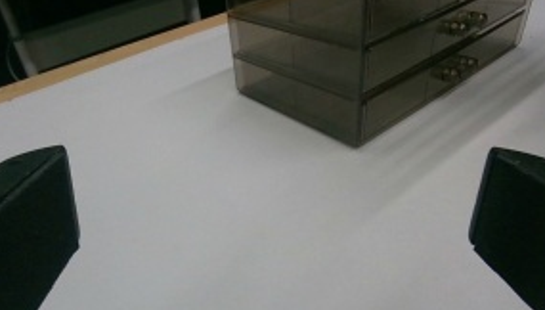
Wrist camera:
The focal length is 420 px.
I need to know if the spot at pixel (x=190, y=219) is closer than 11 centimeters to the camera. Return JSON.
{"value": false}
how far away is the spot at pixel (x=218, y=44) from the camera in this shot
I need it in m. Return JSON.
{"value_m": 0.487}
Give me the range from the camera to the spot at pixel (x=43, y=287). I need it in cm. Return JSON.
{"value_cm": 7.6}
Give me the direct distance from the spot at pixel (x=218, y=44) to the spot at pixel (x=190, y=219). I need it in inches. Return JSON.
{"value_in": 11.6}
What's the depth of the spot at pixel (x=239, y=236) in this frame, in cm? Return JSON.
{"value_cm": 22.9}
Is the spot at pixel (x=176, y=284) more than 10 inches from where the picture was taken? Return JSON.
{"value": false}
